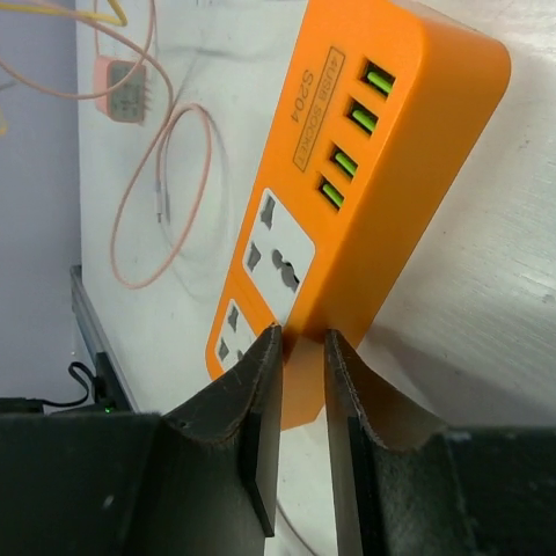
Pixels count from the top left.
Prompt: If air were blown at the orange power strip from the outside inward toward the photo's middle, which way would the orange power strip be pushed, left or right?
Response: left

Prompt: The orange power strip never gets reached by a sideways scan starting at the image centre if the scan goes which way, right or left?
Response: left

